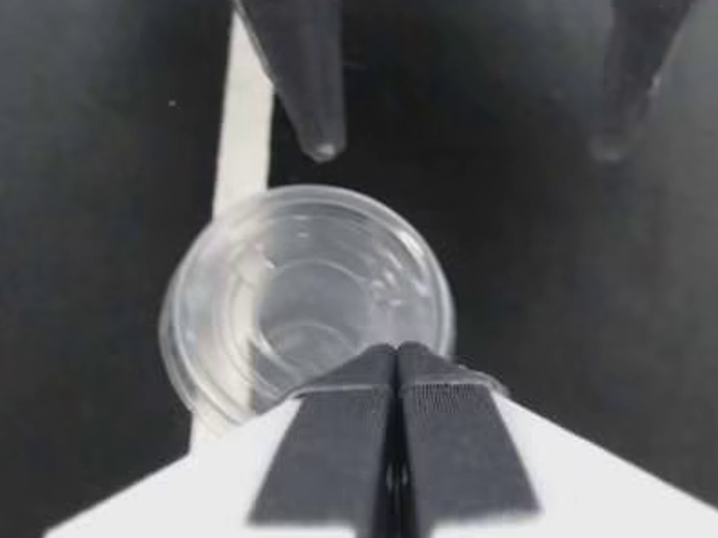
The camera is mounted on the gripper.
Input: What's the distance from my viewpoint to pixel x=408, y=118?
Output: 22.7 cm.
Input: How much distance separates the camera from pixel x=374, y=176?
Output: 22.3 cm.
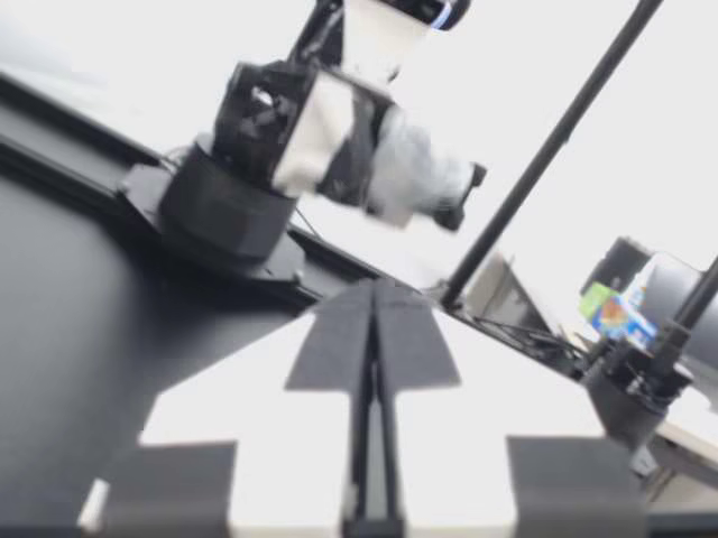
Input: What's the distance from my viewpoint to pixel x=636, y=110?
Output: 196.4 cm.
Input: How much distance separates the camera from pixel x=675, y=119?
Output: 198.7 cm.
